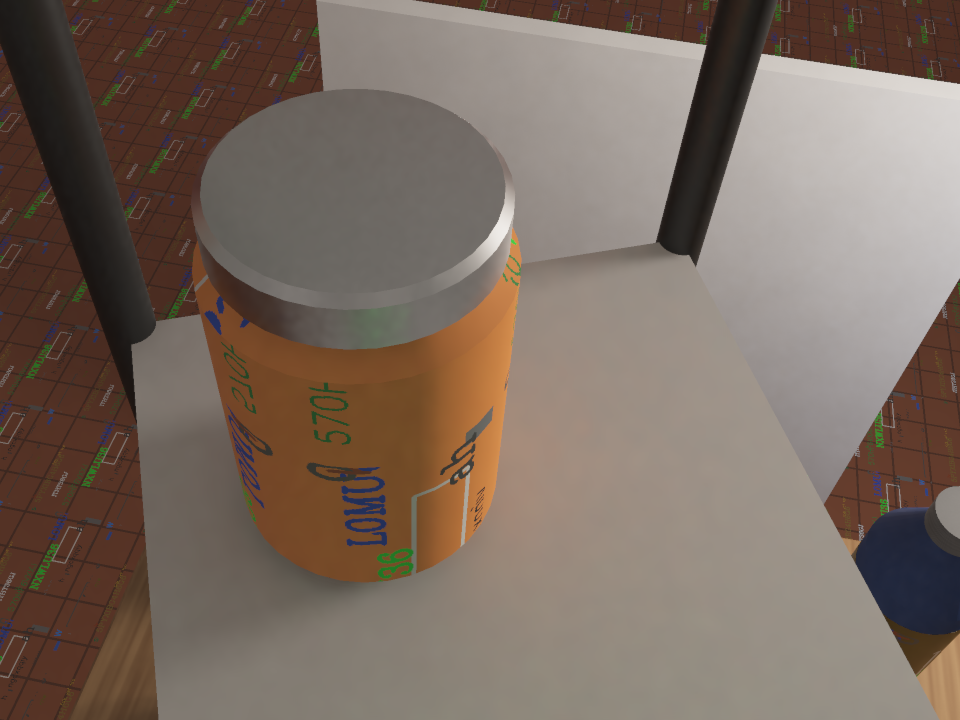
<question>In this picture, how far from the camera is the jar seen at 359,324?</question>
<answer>18.4 centimeters.</answer>
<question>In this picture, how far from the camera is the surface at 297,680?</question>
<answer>24.6 centimeters.</answer>
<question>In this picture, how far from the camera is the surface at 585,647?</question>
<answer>25.5 centimeters.</answer>
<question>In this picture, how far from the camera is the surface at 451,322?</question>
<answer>19.4 centimeters.</answer>
